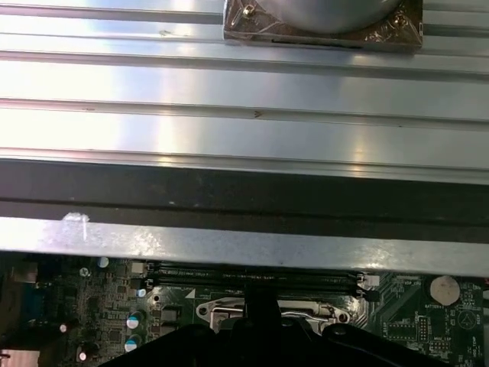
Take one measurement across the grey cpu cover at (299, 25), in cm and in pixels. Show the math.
True size ~ 15.7 cm
Edge pixels: (225, 25), (422, 25)
Size in the image = 422 - 225 = 197 px
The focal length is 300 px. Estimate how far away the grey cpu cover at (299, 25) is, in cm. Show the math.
Distance from the camera = focal length * true size / size in the image = 300 * 15.7 / 197 = 23.9 cm
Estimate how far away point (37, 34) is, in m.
0.244
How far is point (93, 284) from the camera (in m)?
0.203
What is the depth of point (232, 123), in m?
0.242
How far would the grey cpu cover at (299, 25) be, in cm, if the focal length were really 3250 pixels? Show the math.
Distance from the camera = focal length * true size / size in the image = 3250 * 15.7 / 197 = 259.0 cm
